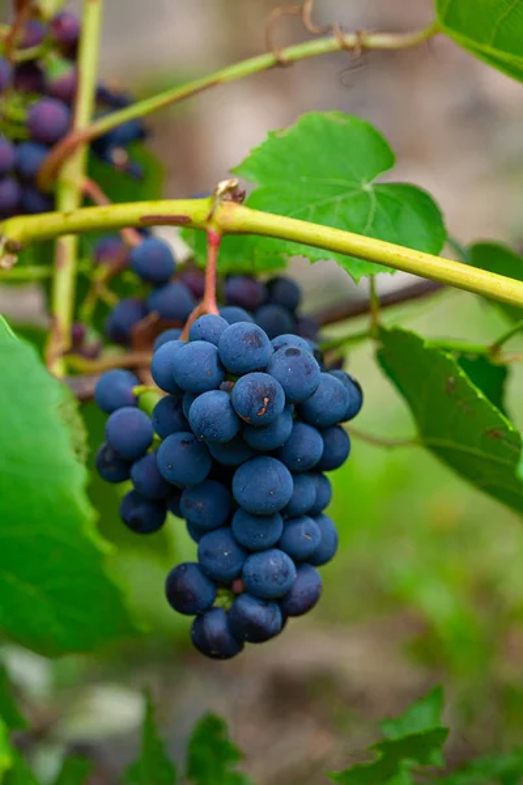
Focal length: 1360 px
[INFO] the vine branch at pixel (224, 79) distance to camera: 446 mm
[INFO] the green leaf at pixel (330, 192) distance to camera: 404 mm
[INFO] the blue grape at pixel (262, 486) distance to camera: 345 mm
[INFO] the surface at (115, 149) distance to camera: 530 mm
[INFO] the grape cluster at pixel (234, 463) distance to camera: 352 mm
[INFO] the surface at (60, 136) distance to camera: 493 mm
